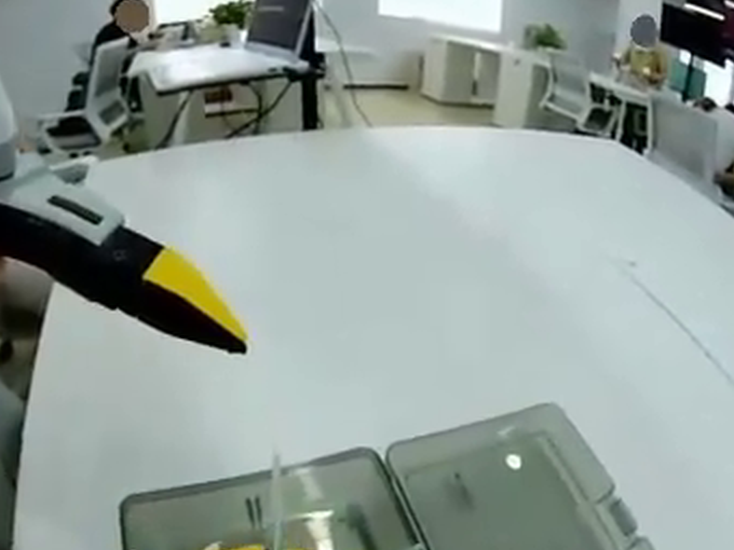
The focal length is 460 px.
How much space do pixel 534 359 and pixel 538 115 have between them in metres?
3.635

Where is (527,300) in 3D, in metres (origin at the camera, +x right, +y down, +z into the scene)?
(0.142, 0.018, 0.384)

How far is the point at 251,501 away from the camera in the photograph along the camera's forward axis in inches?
7.12

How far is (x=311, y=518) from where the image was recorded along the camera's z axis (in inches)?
7.77

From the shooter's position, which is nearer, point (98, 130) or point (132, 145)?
point (98, 130)

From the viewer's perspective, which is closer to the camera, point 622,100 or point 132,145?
point 132,145

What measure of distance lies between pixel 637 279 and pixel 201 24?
10.661 ft

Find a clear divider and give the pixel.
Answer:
[275,505]

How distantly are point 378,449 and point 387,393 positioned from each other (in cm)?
4.4

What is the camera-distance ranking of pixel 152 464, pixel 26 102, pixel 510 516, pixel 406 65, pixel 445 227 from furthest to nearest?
pixel 406 65
pixel 26 102
pixel 445 227
pixel 152 464
pixel 510 516

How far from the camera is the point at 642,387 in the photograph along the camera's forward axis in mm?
308

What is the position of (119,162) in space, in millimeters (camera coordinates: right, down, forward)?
(-370, -188, 619)

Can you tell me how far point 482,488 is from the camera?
201 mm

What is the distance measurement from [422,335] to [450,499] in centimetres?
15.2

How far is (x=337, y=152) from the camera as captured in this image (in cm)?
66.3

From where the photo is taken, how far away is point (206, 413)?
253mm

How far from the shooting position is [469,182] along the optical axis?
0.608m

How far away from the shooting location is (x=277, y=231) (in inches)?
17.51
